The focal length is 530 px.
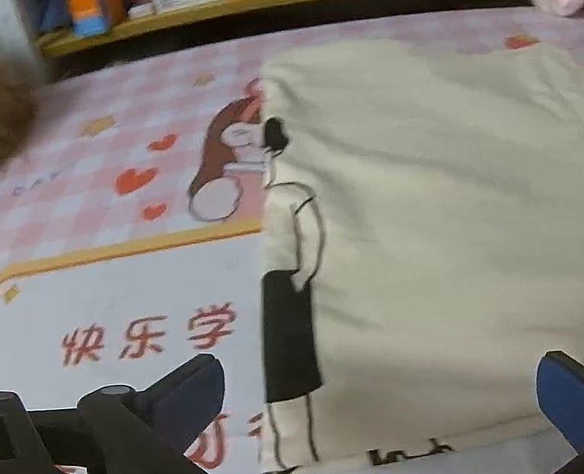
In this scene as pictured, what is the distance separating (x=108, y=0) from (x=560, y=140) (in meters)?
0.527

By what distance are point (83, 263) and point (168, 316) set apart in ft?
0.282

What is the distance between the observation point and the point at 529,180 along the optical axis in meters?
0.263

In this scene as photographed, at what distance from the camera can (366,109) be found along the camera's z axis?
1.101ft

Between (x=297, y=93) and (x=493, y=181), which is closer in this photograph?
(x=493, y=181)

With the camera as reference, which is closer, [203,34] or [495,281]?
[495,281]

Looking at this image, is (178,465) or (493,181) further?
(493,181)

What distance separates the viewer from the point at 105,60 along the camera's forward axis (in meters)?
0.639

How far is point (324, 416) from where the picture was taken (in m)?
0.193

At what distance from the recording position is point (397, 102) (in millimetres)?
334

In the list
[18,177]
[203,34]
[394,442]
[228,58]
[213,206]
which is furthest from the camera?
[203,34]

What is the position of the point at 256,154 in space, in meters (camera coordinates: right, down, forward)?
(-0.025, -0.057, 0.367)

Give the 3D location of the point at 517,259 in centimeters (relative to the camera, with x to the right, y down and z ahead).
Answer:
(10.2, 1.0, 22.6)

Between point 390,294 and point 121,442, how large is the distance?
0.552 feet

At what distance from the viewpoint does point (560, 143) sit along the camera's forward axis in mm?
279

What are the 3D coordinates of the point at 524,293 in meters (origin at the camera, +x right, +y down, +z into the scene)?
(0.099, 0.025, 0.211)

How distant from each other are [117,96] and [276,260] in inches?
13.31

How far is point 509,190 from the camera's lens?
26.0cm

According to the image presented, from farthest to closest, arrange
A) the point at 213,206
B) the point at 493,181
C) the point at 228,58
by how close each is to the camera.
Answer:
the point at 228,58, the point at 213,206, the point at 493,181

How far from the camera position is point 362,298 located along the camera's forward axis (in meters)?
0.235

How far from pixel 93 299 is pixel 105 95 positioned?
30.3 centimetres

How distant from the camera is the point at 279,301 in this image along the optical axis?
0.241 metres
